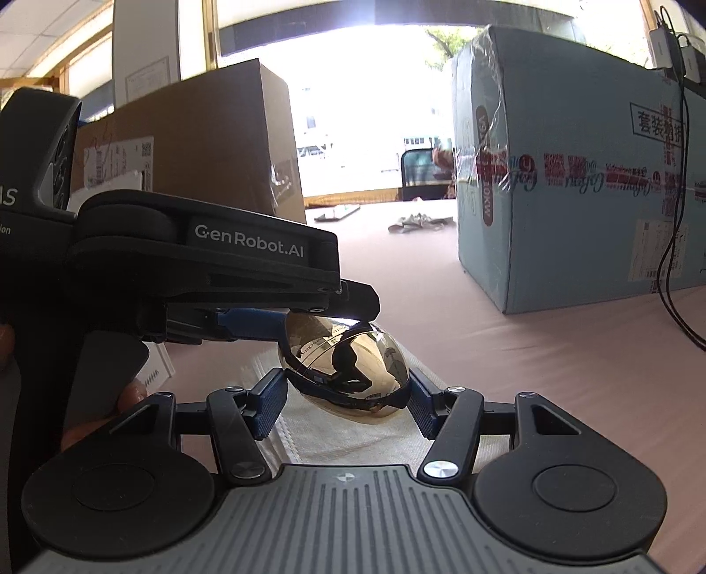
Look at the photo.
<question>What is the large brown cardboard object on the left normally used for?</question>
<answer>Packing and shipping goods</answer>
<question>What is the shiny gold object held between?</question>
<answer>The shiny gold object is held between the two jaws of the gripper at the bottom of the photo.</answer>
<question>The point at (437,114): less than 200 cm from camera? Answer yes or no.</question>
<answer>no</answer>
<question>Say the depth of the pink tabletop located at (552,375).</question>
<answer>approx. 21.3 cm</answer>
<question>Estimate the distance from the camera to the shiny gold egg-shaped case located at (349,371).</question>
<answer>approx. 12.4 cm</answer>
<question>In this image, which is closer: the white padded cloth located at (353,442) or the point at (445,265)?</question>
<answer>the white padded cloth located at (353,442)</answer>
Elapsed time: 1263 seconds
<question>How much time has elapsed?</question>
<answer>1263 seconds</answer>
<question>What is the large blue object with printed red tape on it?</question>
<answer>It is a cardboard box sealed with printed tape.</answer>
